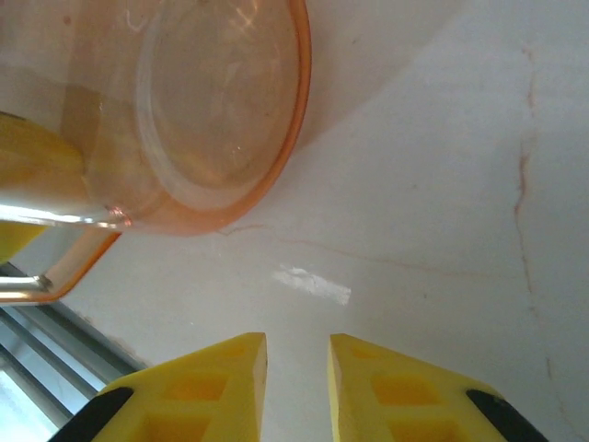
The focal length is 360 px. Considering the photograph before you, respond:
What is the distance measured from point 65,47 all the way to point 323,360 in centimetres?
19.2

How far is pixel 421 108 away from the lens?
93 millimetres

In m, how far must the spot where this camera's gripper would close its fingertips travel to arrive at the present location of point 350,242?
0.034

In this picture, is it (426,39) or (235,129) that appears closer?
(426,39)

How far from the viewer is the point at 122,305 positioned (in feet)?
0.579

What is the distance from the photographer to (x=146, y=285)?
164 mm

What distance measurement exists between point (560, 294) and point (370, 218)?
48mm

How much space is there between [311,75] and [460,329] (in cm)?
8.3

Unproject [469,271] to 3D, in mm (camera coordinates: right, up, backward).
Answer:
(45, -13, -91)

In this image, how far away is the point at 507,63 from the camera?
82mm

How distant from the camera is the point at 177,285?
15.3 centimetres

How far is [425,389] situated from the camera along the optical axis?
0.221 ft

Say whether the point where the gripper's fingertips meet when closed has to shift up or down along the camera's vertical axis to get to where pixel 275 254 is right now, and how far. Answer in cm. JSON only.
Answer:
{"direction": "up", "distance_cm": 2.2}

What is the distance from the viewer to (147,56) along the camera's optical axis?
144 mm

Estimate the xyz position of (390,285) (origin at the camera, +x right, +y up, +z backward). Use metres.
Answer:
(0.028, -0.018, -0.102)

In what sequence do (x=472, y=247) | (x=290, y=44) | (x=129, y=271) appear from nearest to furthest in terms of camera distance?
(x=472, y=247)
(x=290, y=44)
(x=129, y=271)

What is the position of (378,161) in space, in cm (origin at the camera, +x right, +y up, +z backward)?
(2.4, 1.7, -10.1)

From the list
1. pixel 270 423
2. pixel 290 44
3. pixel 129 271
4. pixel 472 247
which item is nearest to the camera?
pixel 472 247

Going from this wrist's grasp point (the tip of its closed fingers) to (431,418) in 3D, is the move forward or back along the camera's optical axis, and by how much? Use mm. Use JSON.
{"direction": "back", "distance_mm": 37}

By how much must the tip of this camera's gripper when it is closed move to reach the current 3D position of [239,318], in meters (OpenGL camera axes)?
(-0.021, -0.003, -0.041)

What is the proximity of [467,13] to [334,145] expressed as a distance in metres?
0.046

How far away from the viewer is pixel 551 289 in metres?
0.082

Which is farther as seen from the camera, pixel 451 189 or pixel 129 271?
pixel 129 271

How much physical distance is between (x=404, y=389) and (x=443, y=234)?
0.134 ft

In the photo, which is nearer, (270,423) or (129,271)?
(270,423)

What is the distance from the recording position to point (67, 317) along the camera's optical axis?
0.692 ft

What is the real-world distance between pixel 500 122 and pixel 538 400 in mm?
66
